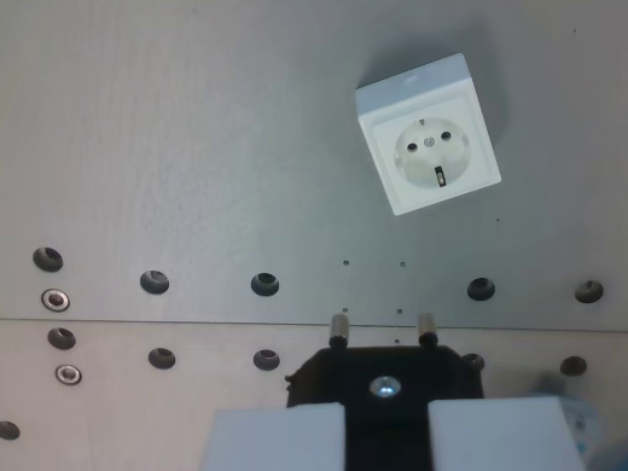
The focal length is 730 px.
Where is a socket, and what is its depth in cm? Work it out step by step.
Location: (420, 120)
Opposite edges: (406, 72), (448, 198)
Span in the image = √((448 - 406)² + (198 - 72)²) = 133 px
True span ≈ 7.3 cm
Depth = focal length × true span / span in the image = 730 × 7.3 / 133 = 40.1 cm
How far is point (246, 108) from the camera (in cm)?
41.5
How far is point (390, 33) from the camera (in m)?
0.397
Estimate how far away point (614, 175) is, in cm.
43.9
